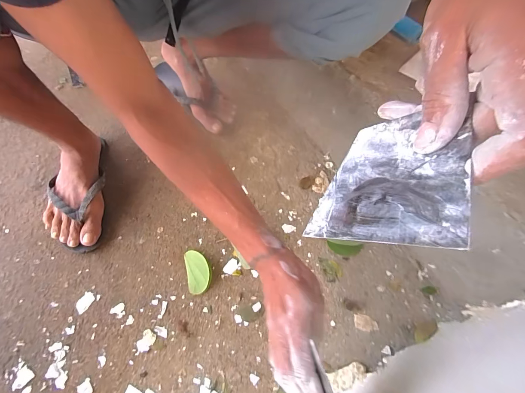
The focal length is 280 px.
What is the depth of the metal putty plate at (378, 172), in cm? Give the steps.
Opposite edges: (303, 231), (470, 231)
Physical span ≈ 10.5 cm
Span in the image = 470 - 303 = 167 px
Distance from the camera = focal length × physical span / span in the image = 280 × 10.5 / 167 = 17.6 cm
